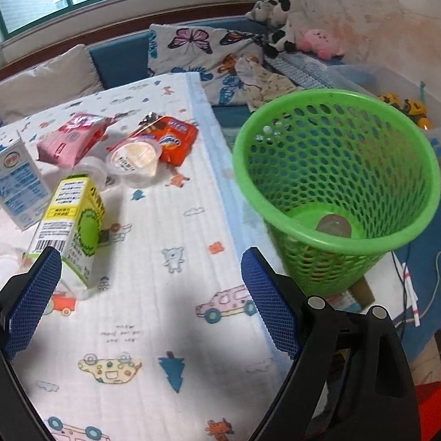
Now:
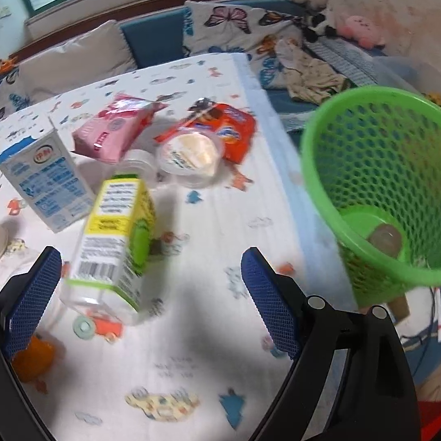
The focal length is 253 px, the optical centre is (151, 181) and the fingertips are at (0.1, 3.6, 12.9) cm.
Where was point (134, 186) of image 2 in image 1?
[83, 183]
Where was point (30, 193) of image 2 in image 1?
[1, 194]
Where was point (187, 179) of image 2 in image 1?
[132, 180]
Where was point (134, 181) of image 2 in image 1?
[84, 179]
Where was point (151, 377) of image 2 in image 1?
[100, 344]
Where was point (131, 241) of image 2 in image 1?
[78, 223]
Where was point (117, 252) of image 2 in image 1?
[67, 231]
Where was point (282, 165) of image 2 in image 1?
[217, 164]
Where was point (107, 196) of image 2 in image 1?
[62, 192]
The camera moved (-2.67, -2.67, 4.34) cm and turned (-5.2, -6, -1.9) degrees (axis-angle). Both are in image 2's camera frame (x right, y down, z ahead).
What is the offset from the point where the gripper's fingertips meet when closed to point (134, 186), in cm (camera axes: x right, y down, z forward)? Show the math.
In image 1: (83, 183)
Lens distortion: small
With the camera's turn undone = (83, 183) rotated by (5.2, 6, 1.9) degrees = (111, 158)
Shift in y = 158 − 186 = -28 px
Pixels from centre = 158 − 181 = -23 px
Depth = (focal length × move down − pixels from centre × move ahead) / shift = (253 × (-2.67) − (-23) × 4.34) / (-28) = (-675.51 − (-99.82)) / (-28) = -575.69 / (-28) = 20.6 cm
Right of the camera = (x − centre x) × depth / focal length = (134 − 151) × 20.6 / 253 = -1.4 cm
Down from the camera = (y − centre y) × depth / focal length = (186 − 181) × 20.6 / 253 = 0.4 cm
From the fingertips = (right, down, depth) − fingertips = (-1.4, 0.4, 20.6) − (0.1, 3.6, 12.9) = (-1.5, -3.2, 7.7) cm
Would the fingertips close on that exact spot? no
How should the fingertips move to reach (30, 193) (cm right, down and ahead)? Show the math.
In image 1: (1, 194)
Lens distortion: large, but it mostly cancels out here
With the camera's turn undone = (1, 194) rotated by (5.2, 6, 1.9) degrees = (35, 167)
Shift in y = 167 − 193 = -26 px
Pixels from centre = 167 − 181 = -14 px
Depth = (focal length × move down − pixels from centre × move ahead) / shift = (253 × (-2.67) − (-14) × 4.34) / (-26) = (-675.51 − (-60.76)) / (-26) = -614.75 / (-26) = 23.6 cm
Right of the camera ≈ -12.1 cm
Down from the camera ≈ 1.2 cm
From the fingertips = (right, down, depth) − fingertips = (-12.1, 1.2, 23.6) − (0.1, 3.6, 12.9) = (-12.2, -2.4, 10.7) cm
Would the fingertips close on that exact spot? no
